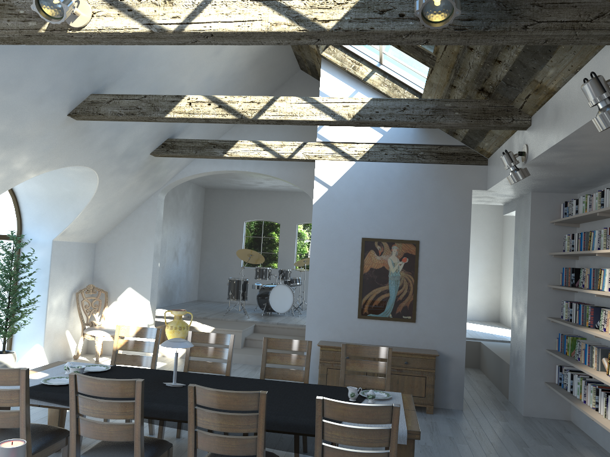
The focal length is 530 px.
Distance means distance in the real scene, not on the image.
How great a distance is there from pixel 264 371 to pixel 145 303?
4.29 m

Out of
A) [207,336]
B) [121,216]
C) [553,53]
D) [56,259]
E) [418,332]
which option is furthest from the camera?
[121,216]

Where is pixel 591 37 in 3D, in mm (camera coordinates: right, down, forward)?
(1598, -1064, 2943)

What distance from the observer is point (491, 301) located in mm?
12764

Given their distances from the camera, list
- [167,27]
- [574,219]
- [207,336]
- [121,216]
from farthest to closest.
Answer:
1. [121,216]
2. [574,219]
3. [207,336]
4. [167,27]

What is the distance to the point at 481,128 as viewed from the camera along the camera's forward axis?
5003mm

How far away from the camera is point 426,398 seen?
633 cm

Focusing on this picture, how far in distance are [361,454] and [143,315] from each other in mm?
6393

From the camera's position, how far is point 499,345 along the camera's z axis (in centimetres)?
907

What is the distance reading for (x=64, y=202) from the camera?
746 cm

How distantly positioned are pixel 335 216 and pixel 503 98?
109 inches

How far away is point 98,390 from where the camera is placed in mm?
3105

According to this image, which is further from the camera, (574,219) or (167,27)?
(574,219)

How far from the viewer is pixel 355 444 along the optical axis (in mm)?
2905

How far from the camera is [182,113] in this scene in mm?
5268

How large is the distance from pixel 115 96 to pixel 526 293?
17.5ft

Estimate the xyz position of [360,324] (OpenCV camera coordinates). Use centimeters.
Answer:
(72, 124, 683)

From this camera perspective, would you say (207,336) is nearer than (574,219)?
Yes

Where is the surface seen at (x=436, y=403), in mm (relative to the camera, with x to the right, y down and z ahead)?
(1656, 2202, 6630)

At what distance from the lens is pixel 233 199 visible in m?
13.8

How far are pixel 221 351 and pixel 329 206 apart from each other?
2.67m

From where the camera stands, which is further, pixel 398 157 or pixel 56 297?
pixel 56 297

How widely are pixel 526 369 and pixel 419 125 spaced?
11.5ft
